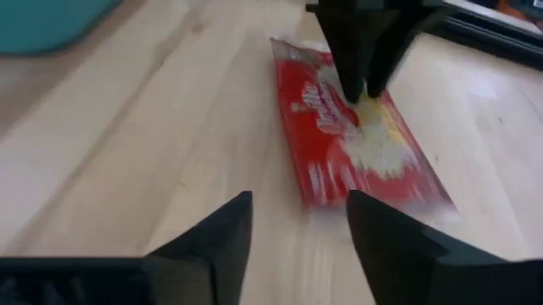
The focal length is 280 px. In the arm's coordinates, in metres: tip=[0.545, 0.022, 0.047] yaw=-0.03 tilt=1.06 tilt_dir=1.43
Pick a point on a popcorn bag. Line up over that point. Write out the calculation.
Popcorn bag: at (357, 152)
Where the gripper would land: (276, 242)
Offset right in the image ≈ 0.052 m
Offset up in the image ≈ 0.062 m
Image right, in the arm's axes = (cos(yaw), sin(yaw)) = (cos(-0.03), sin(-0.03)) = (1.000, -0.030)
Image up, in the arm's axes = (-sin(yaw), cos(yaw)) = (0.030, 1.000)
Move = offset right × image right + offset up × image up = 0.052 × (1.000, -0.030) + 0.062 × (0.030, 1.000) = (0.054, 0.060) m
Target = tip + move = (0.545, 0.022) + (0.054, 0.060) = (0.599, 0.082) m
Length of the move = √(0.054² + 0.060²) = 0.081 m
Lined up before the move (within 0.02 m)? 0.081 ≥ 0.02, so no
